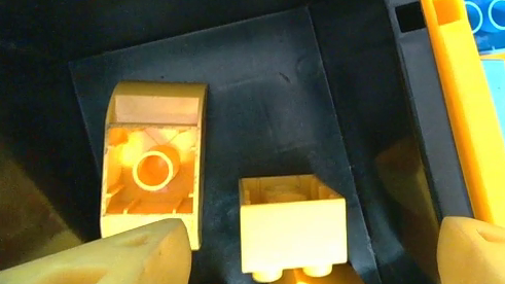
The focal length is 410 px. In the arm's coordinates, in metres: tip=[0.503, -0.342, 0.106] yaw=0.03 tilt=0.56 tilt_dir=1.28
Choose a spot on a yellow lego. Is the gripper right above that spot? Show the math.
Yellow lego: at (291, 215)
Spot straight below the gripper: (296, 214)
Offset right in the image ≈ -0.001 m
Offset up in the image ≈ 0.000 m
Image right, in the arm's axes = (cos(yaw), sin(yaw)) = (cos(0.03), sin(0.03)) = (1.000, 0.030)
Image up, in the arm's axes = (-sin(yaw), cos(yaw)) = (-0.030, 1.000)
Move = offset right · image right + offset up · image up = -0.001 · (1.000, 0.030) + 0.000 · (-0.030, 1.000) = (-0.001, 0.000) m
Target = tip + move = (0.503, -0.342) + (-0.001, 0.000) = (0.502, -0.342) m
Distance to move = √((-0.001)² + 0.000²) = 0.001 m
Lined up (within 0.02 m)? 0.001 < 0.02, so yes
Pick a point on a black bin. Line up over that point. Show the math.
Black bin: at (282, 4)
Spot straight below the gripper: (296, 214)
Offset right in the image ≈ 0.001 m
Offset up in the image ≈ 0.074 m
Image right, in the arm's axes = (cos(yaw), sin(yaw)) = (cos(0.03), sin(0.03)) = (1.000, 0.030)
Image up, in the arm's axes = (-sin(yaw), cos(yaw)) = (-0.030, 1.000)
Move = offset right · image right + offset up · image up = 0.001 · (1.000, 0.030) + 0.074 · (-0.030, 1.000) = (-0.001, 0.074) m
Target = tip + move = (0.503, -0.342) + (-0.001, 0.074) = (0.502, -0.268) m
Distance to move = √((-0.001)² + 0.074²) = 0.074 m
Lined up already (within 0.02 m)? 0.074 ≥ 0.02, so no
